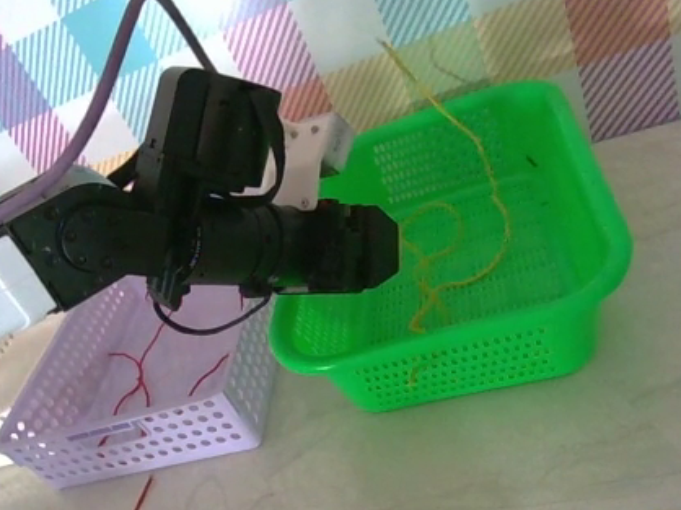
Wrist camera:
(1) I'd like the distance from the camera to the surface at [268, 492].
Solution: The depth is 50 cm.
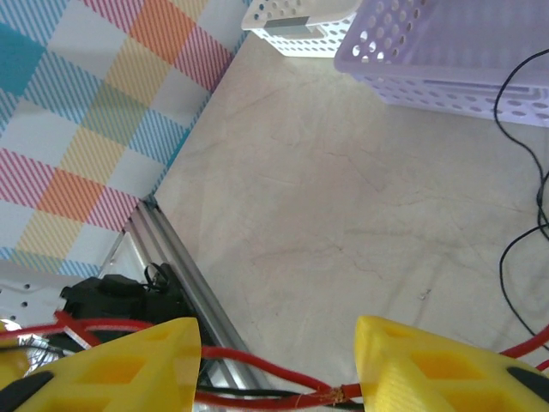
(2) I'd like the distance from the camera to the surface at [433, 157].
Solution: The depth is 30 cm.
